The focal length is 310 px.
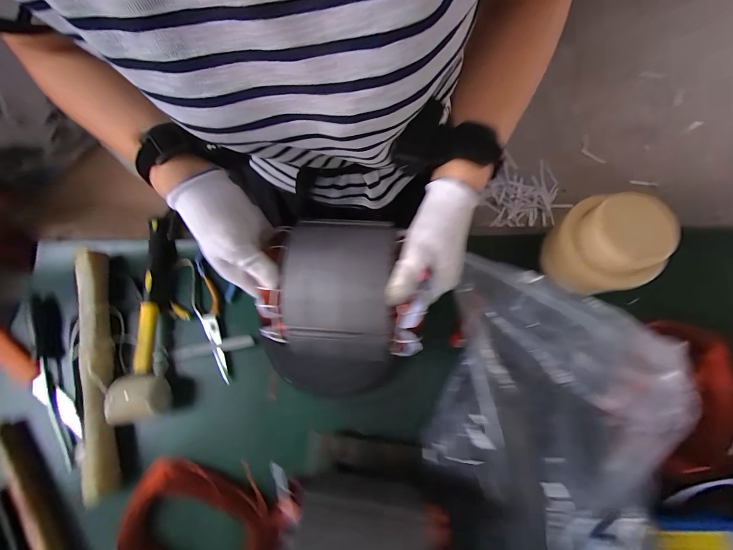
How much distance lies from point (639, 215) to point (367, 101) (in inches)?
12.88

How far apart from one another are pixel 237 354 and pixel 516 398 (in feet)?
1.150

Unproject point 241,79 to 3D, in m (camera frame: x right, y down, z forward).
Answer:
(-0.078, -0.122, 0.196)

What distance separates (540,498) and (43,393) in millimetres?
628

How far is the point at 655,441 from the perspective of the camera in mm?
294

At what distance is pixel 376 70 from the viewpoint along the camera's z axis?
191mm

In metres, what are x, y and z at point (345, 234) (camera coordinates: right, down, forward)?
(-0.021, -0.042, 0.323)

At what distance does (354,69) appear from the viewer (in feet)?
0.618

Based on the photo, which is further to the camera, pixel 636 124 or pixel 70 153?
pixel 636 124

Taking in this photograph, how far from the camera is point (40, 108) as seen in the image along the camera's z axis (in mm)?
643

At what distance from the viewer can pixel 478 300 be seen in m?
0.386

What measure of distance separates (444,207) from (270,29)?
177 mm

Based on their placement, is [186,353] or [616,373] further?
[186,353]

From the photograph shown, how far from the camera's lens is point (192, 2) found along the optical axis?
0.544 ft

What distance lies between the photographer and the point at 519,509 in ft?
0.958

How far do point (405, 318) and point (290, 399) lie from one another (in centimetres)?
21.1

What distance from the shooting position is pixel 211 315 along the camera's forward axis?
459 millimetres

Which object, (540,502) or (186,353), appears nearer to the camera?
(540,502)

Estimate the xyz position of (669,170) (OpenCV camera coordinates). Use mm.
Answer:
(1440, -495, 1493)

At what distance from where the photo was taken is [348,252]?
0.315 m

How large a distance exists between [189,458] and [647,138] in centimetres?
223.6

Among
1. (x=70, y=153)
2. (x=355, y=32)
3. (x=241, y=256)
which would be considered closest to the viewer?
(x=355, y=32)

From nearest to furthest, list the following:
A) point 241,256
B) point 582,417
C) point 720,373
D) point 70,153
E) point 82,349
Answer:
1. point 241,256
2. point 582,417
3. point 720,373
4. point 82,349
5. point 70,153
